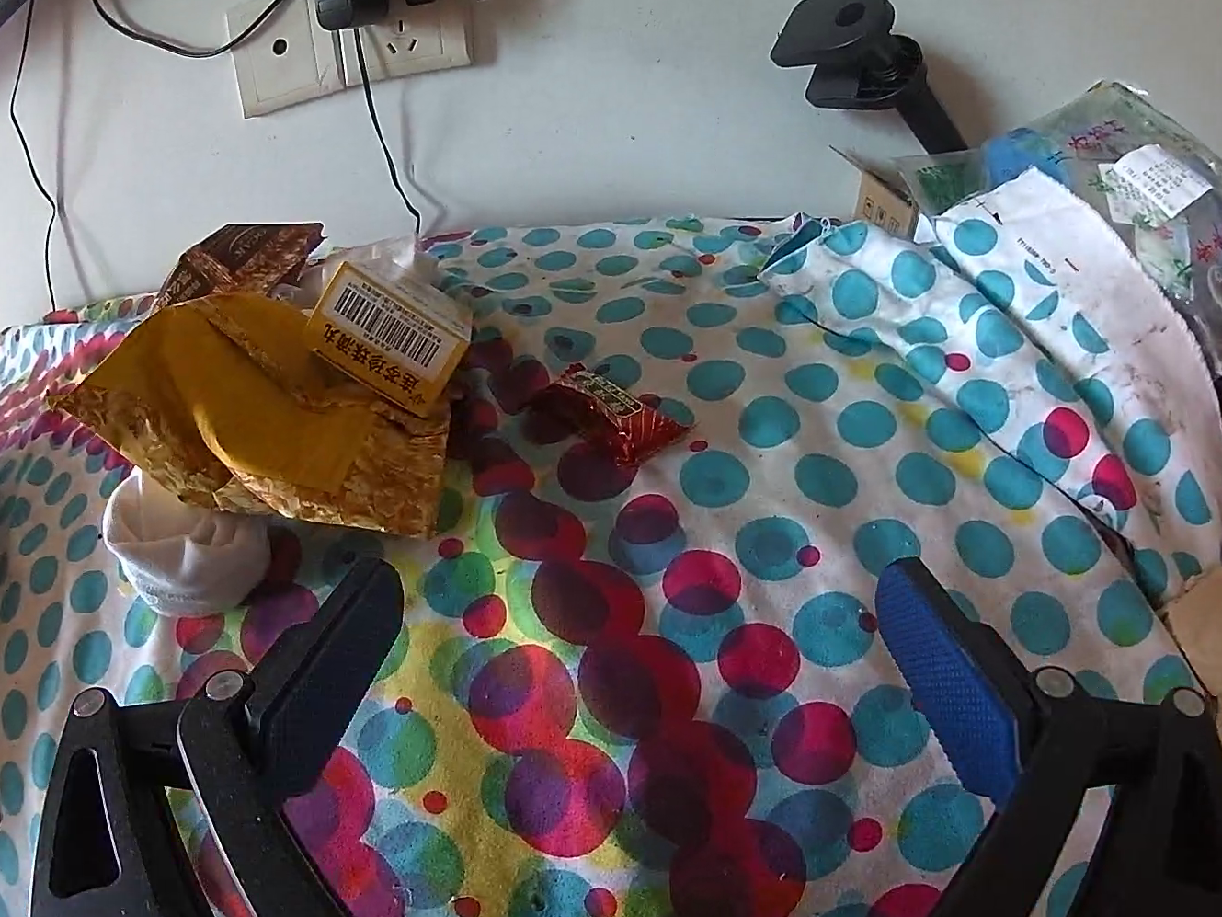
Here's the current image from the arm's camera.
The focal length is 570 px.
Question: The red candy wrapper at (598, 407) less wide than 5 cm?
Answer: Yes

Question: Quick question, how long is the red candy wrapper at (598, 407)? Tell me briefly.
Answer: Roughly 4.8 cm at its longest.

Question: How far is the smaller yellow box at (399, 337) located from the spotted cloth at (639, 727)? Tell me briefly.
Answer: 13.4 cm or so.

